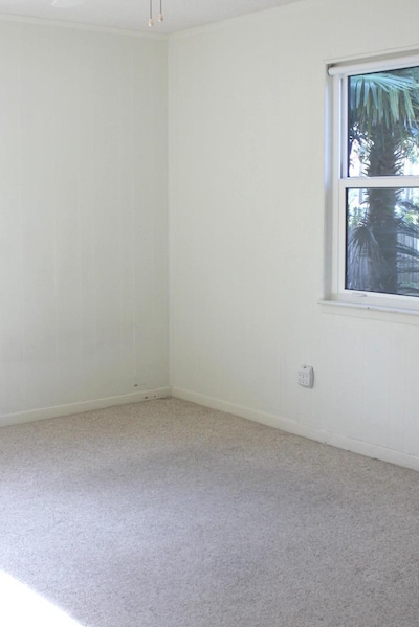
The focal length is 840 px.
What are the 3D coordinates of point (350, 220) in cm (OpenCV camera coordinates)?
(74, -49, 439)

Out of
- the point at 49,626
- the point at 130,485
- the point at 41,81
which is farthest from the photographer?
the point at 41,81

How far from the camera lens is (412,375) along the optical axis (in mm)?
4063

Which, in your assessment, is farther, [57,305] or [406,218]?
[57,305]

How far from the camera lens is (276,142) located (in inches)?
183

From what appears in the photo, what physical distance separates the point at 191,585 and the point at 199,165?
2.92m

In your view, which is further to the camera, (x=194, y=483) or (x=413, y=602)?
(x=194, y=483)

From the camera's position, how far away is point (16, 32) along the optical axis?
4661 millimetres

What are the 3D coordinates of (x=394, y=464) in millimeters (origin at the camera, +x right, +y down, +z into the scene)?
(903, 736, 4156)

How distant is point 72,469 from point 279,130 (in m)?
2.12

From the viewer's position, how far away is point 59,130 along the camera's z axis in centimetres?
488

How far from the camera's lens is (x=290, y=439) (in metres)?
4.59

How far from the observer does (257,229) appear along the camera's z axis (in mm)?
4827

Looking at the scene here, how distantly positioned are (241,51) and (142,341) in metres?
1.90

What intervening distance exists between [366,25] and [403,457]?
6.95 feet

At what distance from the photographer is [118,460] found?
13.9ft

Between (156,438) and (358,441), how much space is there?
1087 mm

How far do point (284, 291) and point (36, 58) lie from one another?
1.94 metres

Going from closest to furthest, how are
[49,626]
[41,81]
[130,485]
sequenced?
[49,626]
[130,485]
[41,81]

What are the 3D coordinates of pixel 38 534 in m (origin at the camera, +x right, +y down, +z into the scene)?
(-0.67, 0.87, 3.33)

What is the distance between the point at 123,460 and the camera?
13.9 ft

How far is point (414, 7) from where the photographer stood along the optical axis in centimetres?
386
